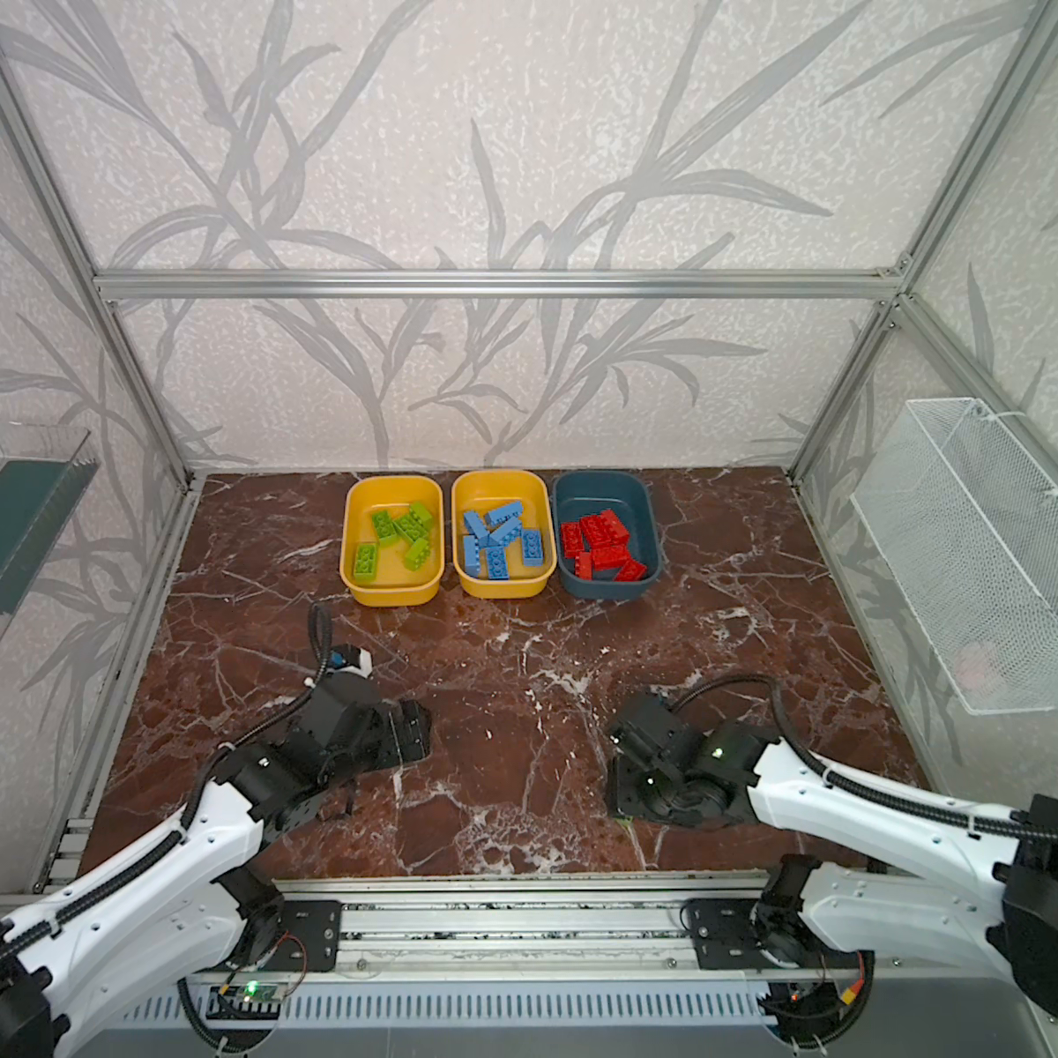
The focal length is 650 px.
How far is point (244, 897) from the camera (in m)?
0.651
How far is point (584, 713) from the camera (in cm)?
93.0
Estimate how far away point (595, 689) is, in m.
0.957
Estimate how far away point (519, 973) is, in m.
0.730
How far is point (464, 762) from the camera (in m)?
0.886
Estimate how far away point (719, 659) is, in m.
0.987
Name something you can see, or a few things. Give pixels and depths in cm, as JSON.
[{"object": "white wire mesh basket", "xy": [1006, 591], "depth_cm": 65.8}, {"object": "teal plastic bin", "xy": [637, 512], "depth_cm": 113.7}]
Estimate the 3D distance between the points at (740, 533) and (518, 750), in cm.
57.1
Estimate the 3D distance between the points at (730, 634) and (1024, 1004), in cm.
50.9
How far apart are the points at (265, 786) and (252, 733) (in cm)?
6.9
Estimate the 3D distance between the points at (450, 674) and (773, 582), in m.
0.560
